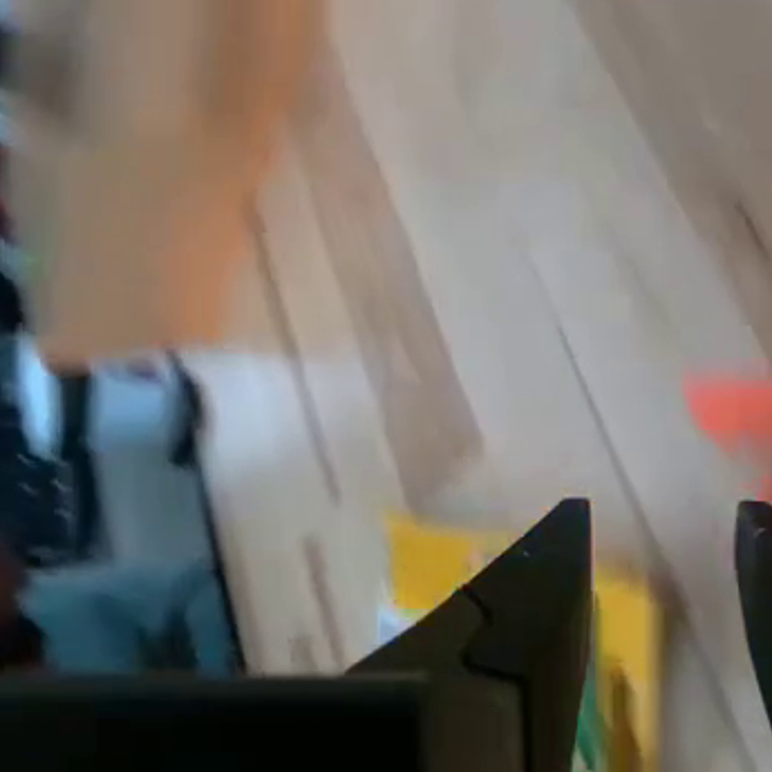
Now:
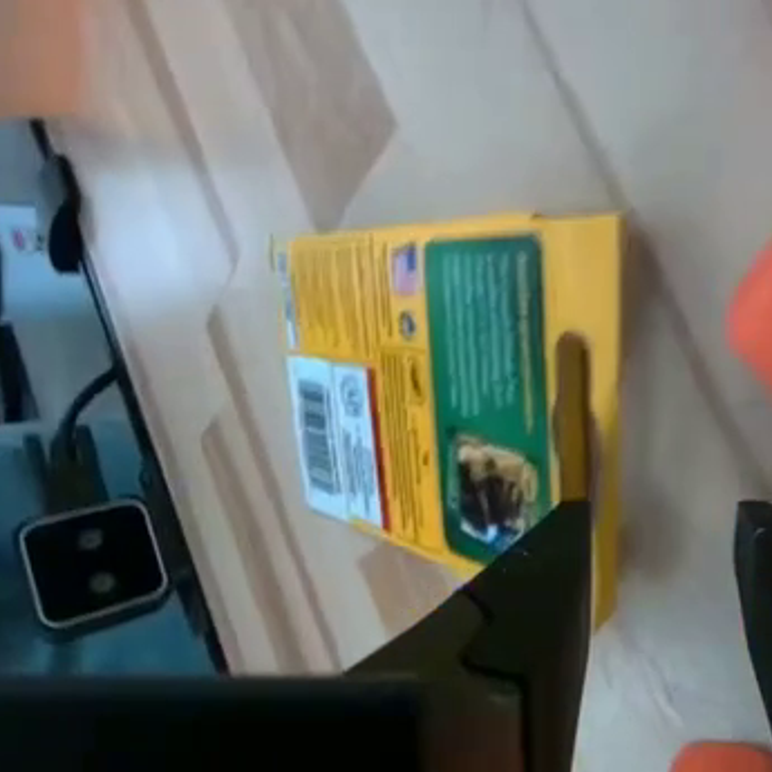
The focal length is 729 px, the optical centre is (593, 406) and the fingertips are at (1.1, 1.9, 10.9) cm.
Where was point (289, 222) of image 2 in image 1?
[387, 491]
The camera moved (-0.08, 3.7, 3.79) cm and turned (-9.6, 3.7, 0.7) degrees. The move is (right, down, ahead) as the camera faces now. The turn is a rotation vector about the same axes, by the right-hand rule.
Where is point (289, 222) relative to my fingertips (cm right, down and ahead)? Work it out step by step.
Same point in image 1: (387, 491)
Lens distortion: small
Without the rotation = (387, 491) rotated by (9.6, -3.7, -0.7) degrees = (337, 372)
Disparity in y = 372 - 222 = 150 px
Pixels from centre = 372 - 406 = -34 px
Depth = (focal length · move down - pixels from centre · move ahead) / disparity = (729 · 3.7 - (-34) · 3.79) / 150 = (2697.3 - (-128.86)) / 150 = 2826.16 / 150 = 18.8 cm
Right of the camera = (x - centre x) · depth / focal length = (289 - 593) · 18.8 / 729 = -7.8 cm
Down from the camera = (y - centre y) · depth / focal length = (222 - 406) · 18.8 / 729 = -4.7 cm
From the fingertips = (right, down, depth) - fingertips = (-7.8, -4.7, 18.8) - (1.1, 1.9, 10.9) = (-8.9, -6.6, 7.9) cm
Between the fingers? no
